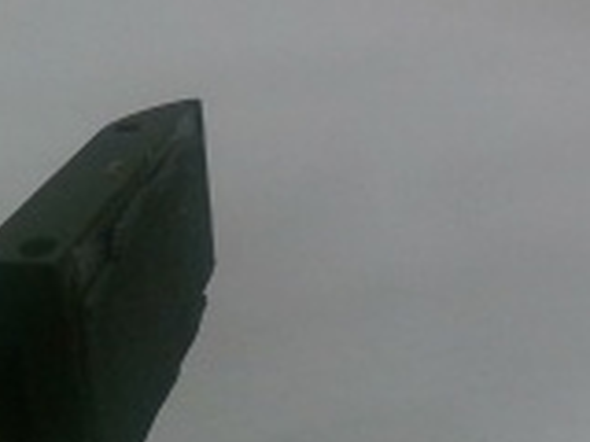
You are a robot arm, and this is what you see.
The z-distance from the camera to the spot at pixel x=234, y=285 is seven inches.
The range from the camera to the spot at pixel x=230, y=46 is eight inches.
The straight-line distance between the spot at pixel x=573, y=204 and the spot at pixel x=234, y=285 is three inches.
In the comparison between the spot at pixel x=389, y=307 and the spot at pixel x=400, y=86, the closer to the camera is the spot at pixel x=389, y=307.
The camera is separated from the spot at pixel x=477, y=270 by seven inches.
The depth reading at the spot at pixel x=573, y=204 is seven inches.
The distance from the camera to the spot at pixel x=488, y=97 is eight inches.
